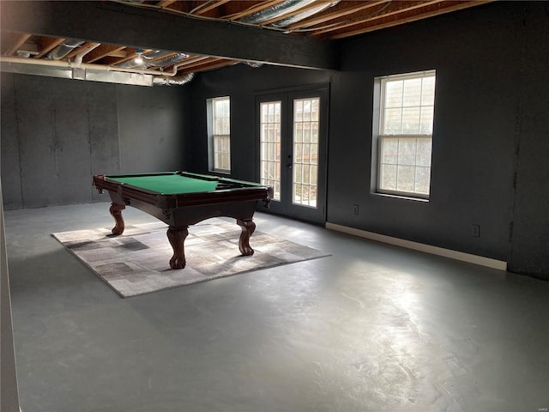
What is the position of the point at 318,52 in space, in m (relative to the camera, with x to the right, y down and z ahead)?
(0.57, -1.96, 5.70)

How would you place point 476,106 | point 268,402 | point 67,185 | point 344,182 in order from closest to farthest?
point 268,402
point 476,106
point 344,182
point 67,185

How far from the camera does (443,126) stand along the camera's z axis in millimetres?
4855

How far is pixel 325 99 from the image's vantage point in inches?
247

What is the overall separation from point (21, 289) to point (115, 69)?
16.2ft

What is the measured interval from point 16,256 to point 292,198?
390 centimetres

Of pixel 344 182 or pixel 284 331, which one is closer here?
pixel 284 331

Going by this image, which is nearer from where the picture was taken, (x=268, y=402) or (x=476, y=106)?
(x=268, y=402)

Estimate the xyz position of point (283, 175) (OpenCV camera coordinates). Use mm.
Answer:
(146, -492, 7184)

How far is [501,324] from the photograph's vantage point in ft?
10.4

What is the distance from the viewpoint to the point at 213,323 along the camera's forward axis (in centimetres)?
321

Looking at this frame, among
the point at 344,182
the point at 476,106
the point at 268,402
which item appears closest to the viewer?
the point at 268,402

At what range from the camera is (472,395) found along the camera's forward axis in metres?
2.32

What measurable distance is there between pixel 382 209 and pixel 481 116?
1.64 metres

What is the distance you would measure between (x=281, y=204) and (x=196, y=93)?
3.45 meters

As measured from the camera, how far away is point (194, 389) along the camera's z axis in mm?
2365

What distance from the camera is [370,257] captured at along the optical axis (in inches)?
193

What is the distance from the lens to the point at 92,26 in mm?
4059

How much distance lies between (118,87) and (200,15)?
4.68m

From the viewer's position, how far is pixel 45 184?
318 inches

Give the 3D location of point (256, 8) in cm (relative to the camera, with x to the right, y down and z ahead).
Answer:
(-17, -192, 432)

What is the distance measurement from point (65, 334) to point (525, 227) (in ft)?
13.4

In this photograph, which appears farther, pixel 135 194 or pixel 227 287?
pixel 135 194
